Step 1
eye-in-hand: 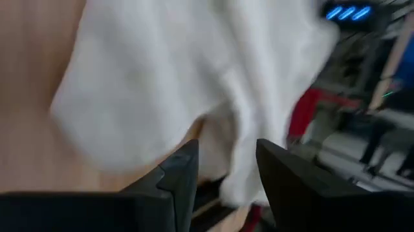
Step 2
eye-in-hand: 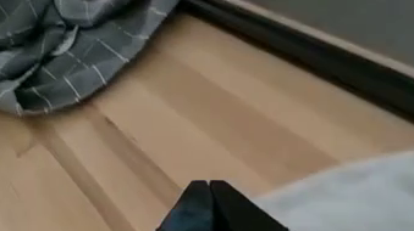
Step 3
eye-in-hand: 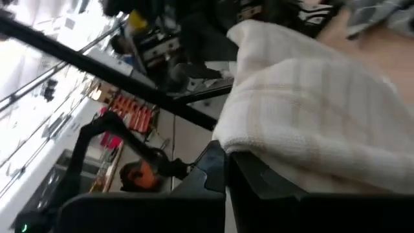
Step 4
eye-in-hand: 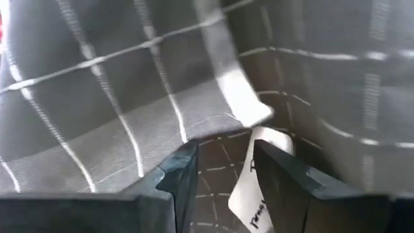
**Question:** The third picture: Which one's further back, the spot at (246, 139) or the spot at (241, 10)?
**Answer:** spot at (241, 10)

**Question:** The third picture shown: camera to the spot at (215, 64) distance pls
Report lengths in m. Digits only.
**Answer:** 0.247

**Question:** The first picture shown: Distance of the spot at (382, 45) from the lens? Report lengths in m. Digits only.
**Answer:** 2.492

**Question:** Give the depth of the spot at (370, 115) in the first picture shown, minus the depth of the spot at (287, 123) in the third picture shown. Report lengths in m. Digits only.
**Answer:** 2.575

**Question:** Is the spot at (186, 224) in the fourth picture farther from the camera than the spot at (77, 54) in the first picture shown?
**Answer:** No.

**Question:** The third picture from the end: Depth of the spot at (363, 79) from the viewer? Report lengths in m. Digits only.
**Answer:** 0.308

